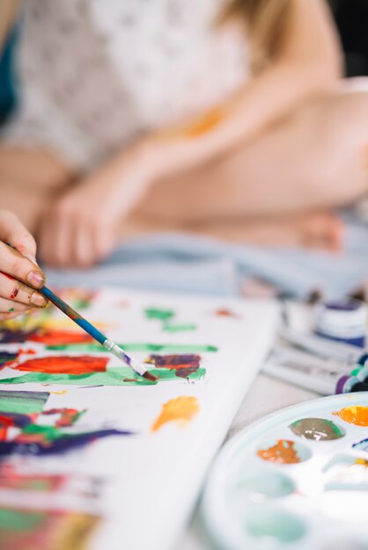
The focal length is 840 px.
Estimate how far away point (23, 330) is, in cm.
57.3
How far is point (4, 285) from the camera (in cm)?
46.6
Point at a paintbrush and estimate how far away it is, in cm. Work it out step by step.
Position in the image: (97, 335)
Edge pixels: (38, 288), (155, 380)
Span in pixels = sqrt((155 - 38)**2 + (380 - 288)**2) = 149 px
Real span ~ 8.5 cm
Depth = focal length * real span / span in pixels = 840 * 8.5 / 149 = 47.9 cm
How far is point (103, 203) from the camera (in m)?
0.715
